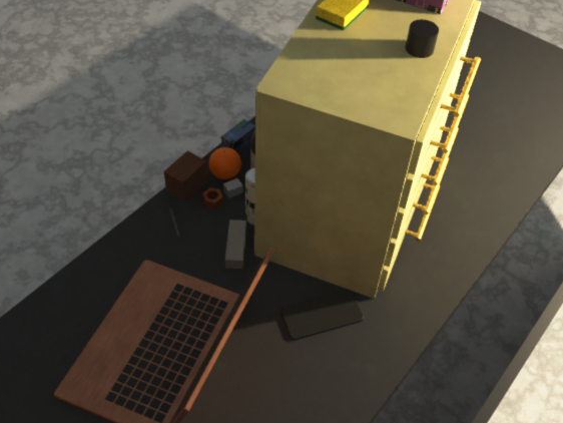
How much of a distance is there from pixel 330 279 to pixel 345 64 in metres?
0.45

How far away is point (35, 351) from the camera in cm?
127.6

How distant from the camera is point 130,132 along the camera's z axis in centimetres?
267.1

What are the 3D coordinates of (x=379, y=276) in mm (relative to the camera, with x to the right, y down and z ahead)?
(187, 123, 1311)

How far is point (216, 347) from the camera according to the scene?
108.2 centimetres

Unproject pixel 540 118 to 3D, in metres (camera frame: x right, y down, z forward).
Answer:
(0.657, -0.235, 1.731)

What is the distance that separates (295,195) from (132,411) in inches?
18.42

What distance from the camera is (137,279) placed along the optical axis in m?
1.37

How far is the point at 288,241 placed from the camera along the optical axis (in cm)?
134.7

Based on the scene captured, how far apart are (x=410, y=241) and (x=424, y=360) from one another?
29.70 inches

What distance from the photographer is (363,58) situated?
115.3 centimetres

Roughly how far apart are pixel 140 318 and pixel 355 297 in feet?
1.36

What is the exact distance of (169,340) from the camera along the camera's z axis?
1284mm

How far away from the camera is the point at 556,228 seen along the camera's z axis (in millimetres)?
2443

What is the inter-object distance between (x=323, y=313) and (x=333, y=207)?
0.23m

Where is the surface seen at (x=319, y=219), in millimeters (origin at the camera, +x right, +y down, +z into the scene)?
(69, 14, 1259)

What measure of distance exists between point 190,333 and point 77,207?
1.27 meters

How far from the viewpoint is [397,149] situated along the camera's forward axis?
106.0 centimetres
